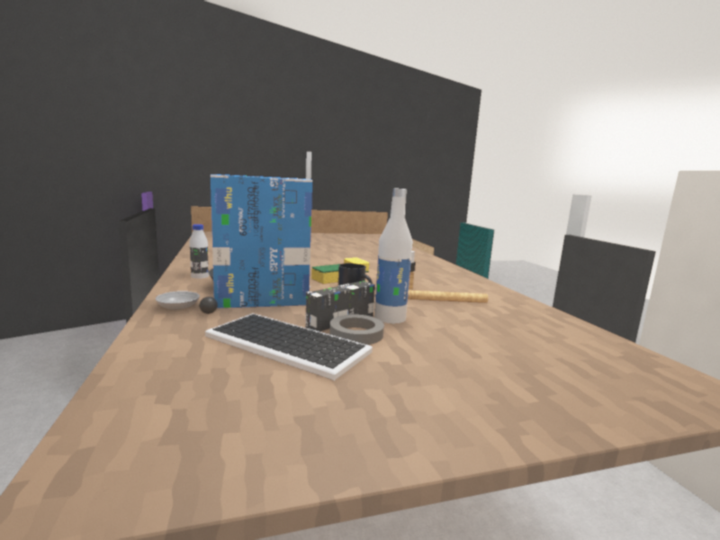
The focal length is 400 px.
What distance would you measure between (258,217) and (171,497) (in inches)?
24.91

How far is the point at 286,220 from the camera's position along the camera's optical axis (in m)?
0.94

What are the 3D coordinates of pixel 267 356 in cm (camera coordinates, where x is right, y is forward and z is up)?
(-16.3, 70.6, -15.4)

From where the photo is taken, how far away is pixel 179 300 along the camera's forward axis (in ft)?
3.19

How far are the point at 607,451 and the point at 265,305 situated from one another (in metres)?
0.73

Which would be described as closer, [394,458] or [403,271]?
[394,458]

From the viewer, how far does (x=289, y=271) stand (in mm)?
972

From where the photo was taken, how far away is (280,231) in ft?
3.10

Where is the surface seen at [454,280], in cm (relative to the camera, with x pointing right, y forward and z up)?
(32.1, 135.1, -3.5)

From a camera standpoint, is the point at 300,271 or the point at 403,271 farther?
the point at 300,271

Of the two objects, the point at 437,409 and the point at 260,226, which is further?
the point at 260,226

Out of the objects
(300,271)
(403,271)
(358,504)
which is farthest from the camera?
(300,271)

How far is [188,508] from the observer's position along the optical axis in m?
0.39

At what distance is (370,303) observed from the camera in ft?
3.07

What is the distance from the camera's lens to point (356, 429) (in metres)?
0.52

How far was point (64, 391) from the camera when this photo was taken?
2175 mm

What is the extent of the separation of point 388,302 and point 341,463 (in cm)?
47.8

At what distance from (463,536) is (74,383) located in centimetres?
216.8

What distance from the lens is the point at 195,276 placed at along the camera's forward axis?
1.20 m

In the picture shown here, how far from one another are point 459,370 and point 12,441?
6.887 ft

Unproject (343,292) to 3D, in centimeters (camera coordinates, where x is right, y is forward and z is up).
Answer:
(-3.6, 86.5, -4.8)

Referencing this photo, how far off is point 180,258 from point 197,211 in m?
0.70

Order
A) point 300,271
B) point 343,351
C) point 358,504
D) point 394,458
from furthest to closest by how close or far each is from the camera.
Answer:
point 300,271, point 343,351, point 394,458, point 358,504
